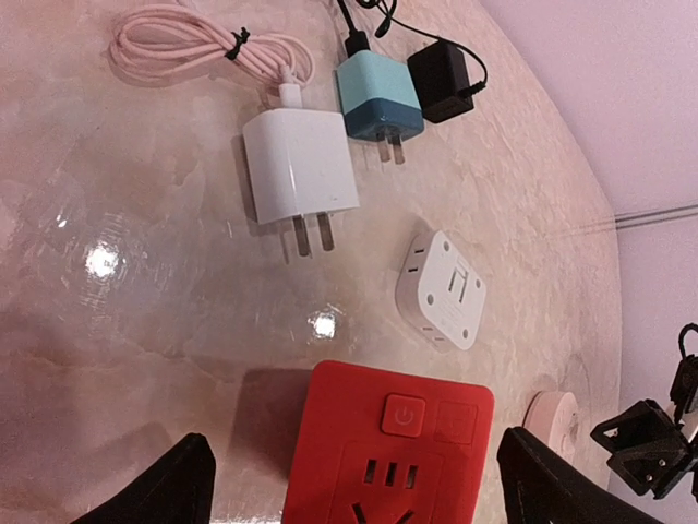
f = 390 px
Q: Please tell me the depth of the surface at (362, 389) as seen from the camera. I need it in centimeters. Digits only.
A: 11.1
Q: Looking at this photo, would you say the surface at (178, 119) is nearer to the camera than the surface at (314, 55)? (yes/no)
A: Yes.
Q: Depth to the surface at (604, 207), please. I need it in centimeters. Digits only.
A: 69.5
Q: How far does the camera sit from the surface at (72, 206) in centimeters? Digits only.
A: 10.8
Q: Give me the range from the camera to the surface at (36, 370). I need it in centimeters. Digits only.
A: 9.3
Q: How far off is the surface at (57, 371) from whoever took this picture in centimeters? Digits only.
A: 9.8
